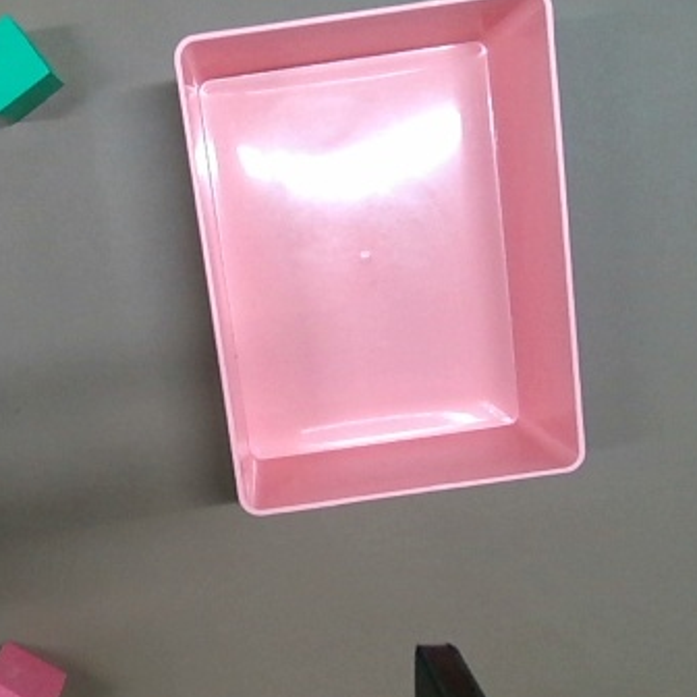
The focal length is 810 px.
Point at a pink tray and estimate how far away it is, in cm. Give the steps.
Location: (378, 164)
Opposite edges: (360, 13), (427, 487)
Span in pixels = √((427 − 360)² + (487 − 13)²) = 479 px
Physical span ≈ 32.8 cm
Depth = focal length × physical span ÷ span in pixels = 810 × 32.8 ÷ 479 = 55.5 cm
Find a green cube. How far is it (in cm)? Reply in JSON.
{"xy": [13, 77], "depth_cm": 55.5}
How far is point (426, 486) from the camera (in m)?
0.571
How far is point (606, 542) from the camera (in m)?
0.668
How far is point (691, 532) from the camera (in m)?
0.667
